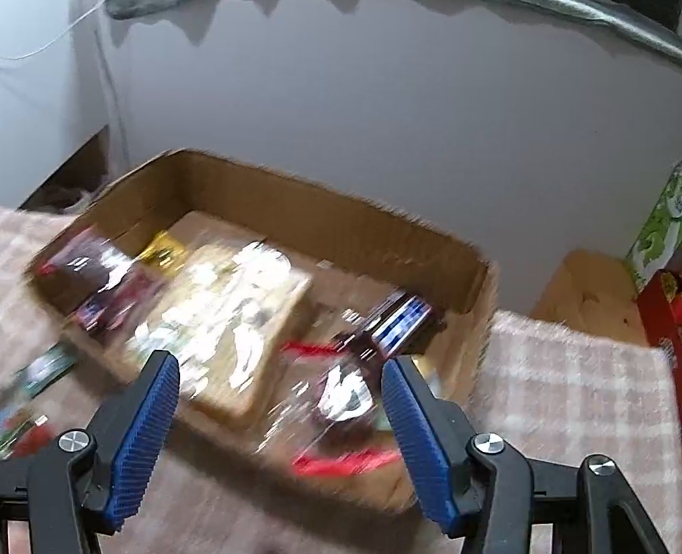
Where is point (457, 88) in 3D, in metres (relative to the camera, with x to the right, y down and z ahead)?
(0.187, -0.281, 0.572)

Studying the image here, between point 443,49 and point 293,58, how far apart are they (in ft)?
0.76

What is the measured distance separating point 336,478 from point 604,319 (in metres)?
0.65

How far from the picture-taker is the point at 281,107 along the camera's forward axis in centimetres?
64.3

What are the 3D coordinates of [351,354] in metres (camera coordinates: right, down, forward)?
(0.007, 0.043, 0.229)

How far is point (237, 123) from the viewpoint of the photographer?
2.218 ft

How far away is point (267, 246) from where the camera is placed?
1.042 ft

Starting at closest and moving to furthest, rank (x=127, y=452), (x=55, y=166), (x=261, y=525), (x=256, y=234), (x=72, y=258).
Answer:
(x=127, y=452), (x=261, y=525), (x=72, y=258), (x=256, y=234), (x=55, y=166)

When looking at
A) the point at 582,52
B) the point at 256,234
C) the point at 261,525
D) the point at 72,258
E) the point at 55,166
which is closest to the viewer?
the point at 261,525

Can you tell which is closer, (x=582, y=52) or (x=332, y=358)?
(x=332, y=358)

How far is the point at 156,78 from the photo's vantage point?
627 millimetres

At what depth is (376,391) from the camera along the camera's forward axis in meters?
0.22

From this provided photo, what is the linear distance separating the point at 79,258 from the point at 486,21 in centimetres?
58.3

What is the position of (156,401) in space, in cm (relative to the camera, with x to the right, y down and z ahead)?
(-4.5, 3.2, 9.2)

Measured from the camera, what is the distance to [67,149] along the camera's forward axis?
61.3 centimetres

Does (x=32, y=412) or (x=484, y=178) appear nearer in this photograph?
(x=32, y=412)

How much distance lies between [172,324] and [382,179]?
556 millimetres

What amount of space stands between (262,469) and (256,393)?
46 mm

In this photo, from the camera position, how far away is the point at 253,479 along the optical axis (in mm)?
205

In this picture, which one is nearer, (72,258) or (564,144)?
(72,258)

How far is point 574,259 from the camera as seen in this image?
28.86 inches

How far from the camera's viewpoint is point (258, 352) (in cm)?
22.0

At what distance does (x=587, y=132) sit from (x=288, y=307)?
0.61 meters
